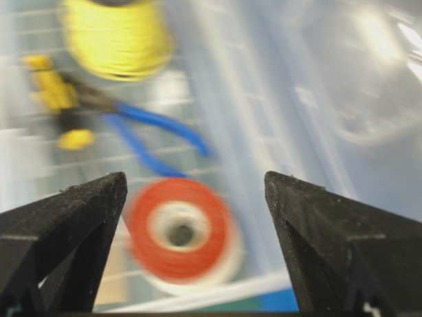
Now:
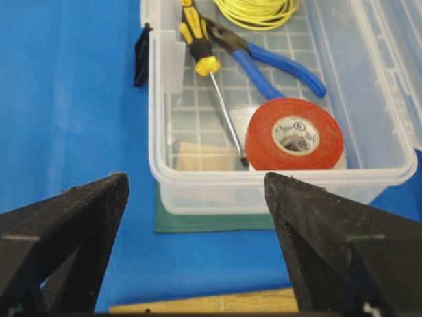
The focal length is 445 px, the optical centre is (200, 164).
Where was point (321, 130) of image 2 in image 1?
[206, 214]
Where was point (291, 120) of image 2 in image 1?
[172, 206]
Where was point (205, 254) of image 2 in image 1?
out of view
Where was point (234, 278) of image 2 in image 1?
out of view
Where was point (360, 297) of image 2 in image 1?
on the gripper
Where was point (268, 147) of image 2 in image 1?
[149, 247]
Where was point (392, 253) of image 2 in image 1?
on the gripper
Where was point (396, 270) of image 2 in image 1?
on the gripper
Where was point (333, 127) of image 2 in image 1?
[218, 208]
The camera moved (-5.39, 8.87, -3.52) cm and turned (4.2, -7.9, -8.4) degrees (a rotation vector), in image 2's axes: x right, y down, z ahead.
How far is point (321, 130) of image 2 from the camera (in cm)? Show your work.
Same point in image 1: (206, 214)
Lens distortion: small
With the camera's turn undone = (206, 214) rotated by (-4.2, 7.9, 8.4) degrees = (258, 253)
Disparity in y = 253 - 130 = 123 px
Pixels from centre = 253 - 164 = 89 px
Depth = (focal length * move down - pixels from centre * move ahead) / disparity = (445 * 8.87 - 89 * (-3.52)) / 123 = (3947.15 - (-313.28)) / 123 = 4260.43 / 123 = 34.6 cm
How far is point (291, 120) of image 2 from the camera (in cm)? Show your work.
Same point in image 1: (172, 206)
Lens distortion: small
With the camera's turn undone = (172, 206) rotated by (-4.2, 7.9, 8.4) degrees = (225, 239)
Disparity in y = 239 - 120 = 119 px
Pixels from centre = 239 - 164 = 75 px
Depth = (focal length * move down - pixels from centre * move ahead) / disparity = (445 * 8.87 - 75 * (-3.52)) / 119 = (3947.15 - (-264)) / 119 = 4211.15 / 119 = 35.4 cm
